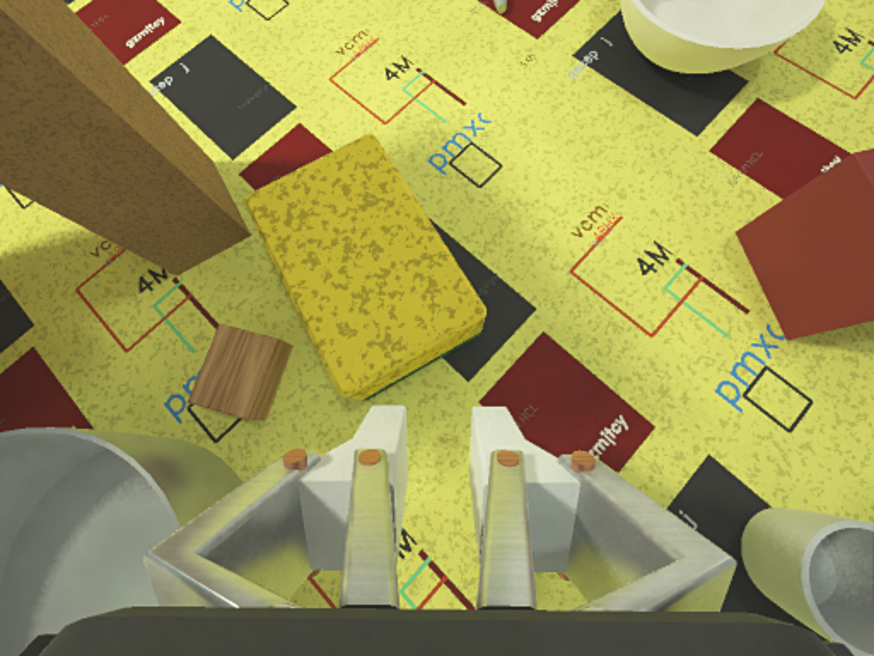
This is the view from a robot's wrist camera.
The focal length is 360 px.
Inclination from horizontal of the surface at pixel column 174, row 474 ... 85°
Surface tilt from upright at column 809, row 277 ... 0°
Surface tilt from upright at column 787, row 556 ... 2°
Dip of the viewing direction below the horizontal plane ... 76°
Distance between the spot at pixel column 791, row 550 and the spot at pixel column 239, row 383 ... 7.8 inches
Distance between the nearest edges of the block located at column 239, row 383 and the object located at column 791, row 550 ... 7.4 inches
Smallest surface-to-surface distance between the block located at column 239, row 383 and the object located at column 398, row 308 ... 0.6 inches
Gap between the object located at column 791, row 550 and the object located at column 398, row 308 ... 4.7 inches
